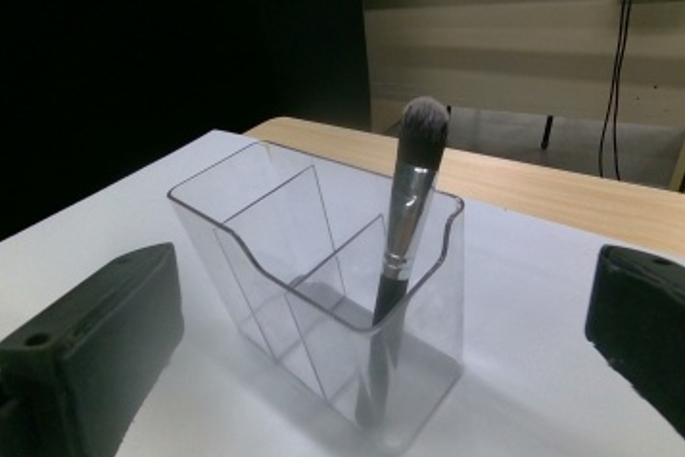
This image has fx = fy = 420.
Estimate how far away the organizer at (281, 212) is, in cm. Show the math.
Real size ≈ 15.2 cm
Edges: (223, 159), (462, 358)
Size in pixels = sqrt((462 - 223)^2 + (358 - 159)^2) = 311 px
Depth = focal length * real size / size in pixels = 420 * 15.2 / 311 = 20.5 cm
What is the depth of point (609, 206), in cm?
31.5
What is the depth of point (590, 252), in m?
0.25
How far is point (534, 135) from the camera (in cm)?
173.5
